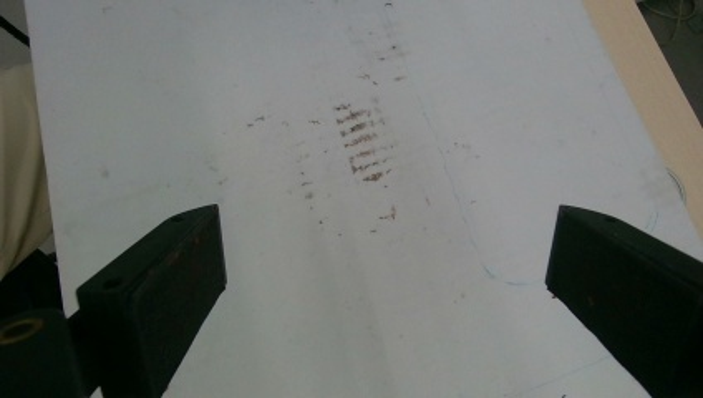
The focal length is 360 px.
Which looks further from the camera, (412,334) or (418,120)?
(418,120)

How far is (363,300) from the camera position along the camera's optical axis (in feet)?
0.89

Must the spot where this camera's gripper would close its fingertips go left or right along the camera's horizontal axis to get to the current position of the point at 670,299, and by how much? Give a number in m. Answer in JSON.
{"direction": "right", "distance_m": 0.048}

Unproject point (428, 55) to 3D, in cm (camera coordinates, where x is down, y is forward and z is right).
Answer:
(-13.0, 32.8, 7.1)

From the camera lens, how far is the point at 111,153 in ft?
0.91

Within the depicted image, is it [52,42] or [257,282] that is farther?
[52,42]

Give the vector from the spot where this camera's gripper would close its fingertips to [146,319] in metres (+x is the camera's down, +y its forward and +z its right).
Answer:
(0.014, -0.051, -0.044)

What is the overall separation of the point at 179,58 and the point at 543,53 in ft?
1.08

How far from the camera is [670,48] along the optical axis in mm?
1240

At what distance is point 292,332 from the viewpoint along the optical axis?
260mm

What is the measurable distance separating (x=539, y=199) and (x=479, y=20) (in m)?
0.18

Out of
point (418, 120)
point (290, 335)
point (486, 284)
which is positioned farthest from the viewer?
point (418, 120)

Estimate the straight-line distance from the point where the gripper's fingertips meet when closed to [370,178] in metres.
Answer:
0.18

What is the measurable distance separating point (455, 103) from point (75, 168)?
0.31 metres

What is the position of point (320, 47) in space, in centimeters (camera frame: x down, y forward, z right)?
(-13.4, 31.7, -2.7)

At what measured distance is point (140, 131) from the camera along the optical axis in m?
0.28

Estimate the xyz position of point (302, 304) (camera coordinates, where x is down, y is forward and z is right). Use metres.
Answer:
(0.078, 0.265, -0.036)

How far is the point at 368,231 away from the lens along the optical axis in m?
0.28

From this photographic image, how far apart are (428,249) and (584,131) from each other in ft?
0.62

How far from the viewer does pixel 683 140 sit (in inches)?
13.88

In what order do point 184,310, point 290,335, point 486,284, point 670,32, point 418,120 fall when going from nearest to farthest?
point 184,310 → point 290,335 → point 486,284 → point 418,120 → point 670,32

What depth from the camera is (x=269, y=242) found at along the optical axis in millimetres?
273

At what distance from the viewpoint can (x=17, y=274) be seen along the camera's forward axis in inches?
16.98

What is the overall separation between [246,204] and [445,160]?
0.548 feet

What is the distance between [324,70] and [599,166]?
26.0cm

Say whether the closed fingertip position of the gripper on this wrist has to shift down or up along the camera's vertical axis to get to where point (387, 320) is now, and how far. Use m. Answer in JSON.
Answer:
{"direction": "down", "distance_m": 0.085}

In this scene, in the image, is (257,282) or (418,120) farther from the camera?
(418,120)
